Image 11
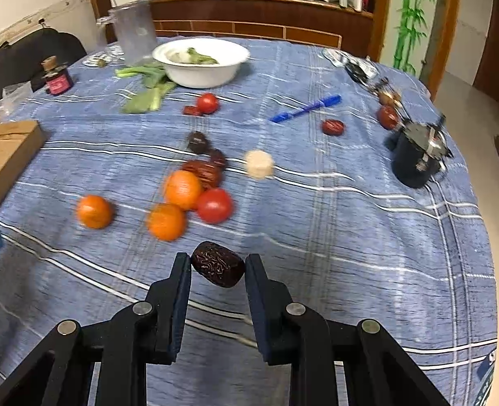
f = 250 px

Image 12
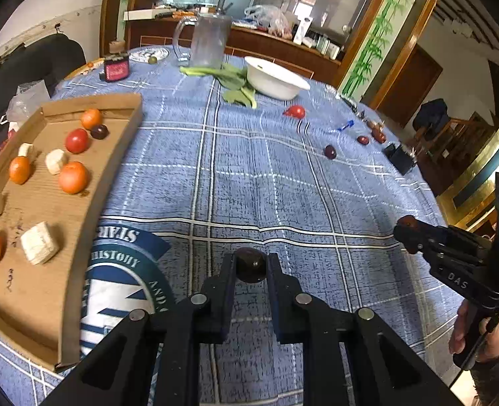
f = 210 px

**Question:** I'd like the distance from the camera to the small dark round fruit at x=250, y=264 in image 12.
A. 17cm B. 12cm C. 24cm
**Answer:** B

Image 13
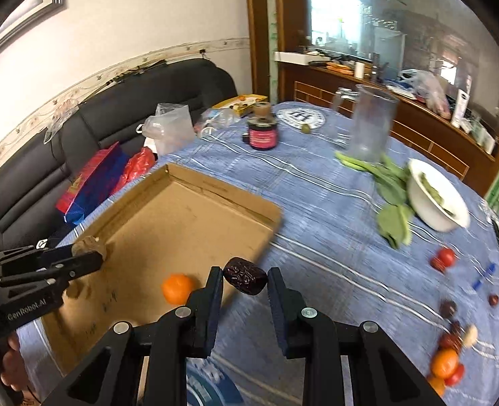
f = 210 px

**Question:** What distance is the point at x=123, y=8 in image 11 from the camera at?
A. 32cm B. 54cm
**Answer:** A

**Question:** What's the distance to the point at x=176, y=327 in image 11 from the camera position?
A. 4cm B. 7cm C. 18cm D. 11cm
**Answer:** B

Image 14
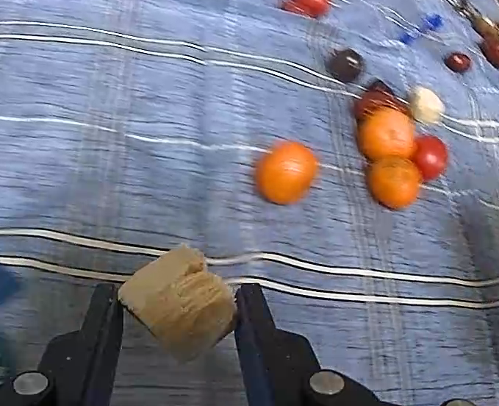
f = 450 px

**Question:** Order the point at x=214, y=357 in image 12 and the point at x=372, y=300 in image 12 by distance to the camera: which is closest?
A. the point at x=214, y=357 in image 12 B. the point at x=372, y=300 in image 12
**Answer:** A

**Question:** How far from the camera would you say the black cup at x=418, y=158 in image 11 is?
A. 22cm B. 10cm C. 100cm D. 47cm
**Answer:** A

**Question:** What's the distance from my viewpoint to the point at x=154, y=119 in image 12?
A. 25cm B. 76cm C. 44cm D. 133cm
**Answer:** A

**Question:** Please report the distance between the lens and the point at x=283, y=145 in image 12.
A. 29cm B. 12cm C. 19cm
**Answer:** A

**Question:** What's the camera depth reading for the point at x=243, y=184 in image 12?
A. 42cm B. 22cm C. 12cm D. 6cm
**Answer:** B

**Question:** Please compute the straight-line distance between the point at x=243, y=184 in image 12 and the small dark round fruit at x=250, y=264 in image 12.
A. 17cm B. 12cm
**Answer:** B

